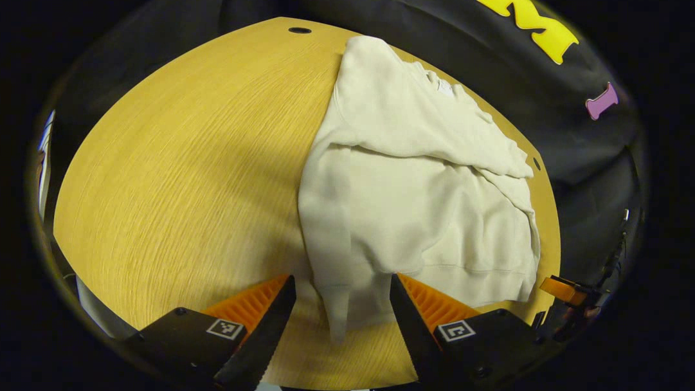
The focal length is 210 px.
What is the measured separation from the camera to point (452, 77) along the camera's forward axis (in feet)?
1.511

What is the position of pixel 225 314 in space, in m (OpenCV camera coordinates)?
(-0.065, 0.071, 0.077)

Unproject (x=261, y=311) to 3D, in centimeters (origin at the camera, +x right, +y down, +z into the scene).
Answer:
(-4.7, 7.1, 8.8)

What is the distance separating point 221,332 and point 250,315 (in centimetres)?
2.6

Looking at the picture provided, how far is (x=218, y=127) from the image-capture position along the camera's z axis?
16.9cm

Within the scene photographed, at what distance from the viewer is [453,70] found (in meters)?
0.437

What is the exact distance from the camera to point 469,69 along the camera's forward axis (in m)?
0.412

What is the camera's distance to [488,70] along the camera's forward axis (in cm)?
38.5

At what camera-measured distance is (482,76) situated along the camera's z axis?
41.6 centimetres

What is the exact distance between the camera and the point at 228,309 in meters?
0.083

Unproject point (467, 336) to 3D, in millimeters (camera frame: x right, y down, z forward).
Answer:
(50, 67, 55)

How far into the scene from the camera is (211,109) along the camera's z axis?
172 mm

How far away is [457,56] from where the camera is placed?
385 mm
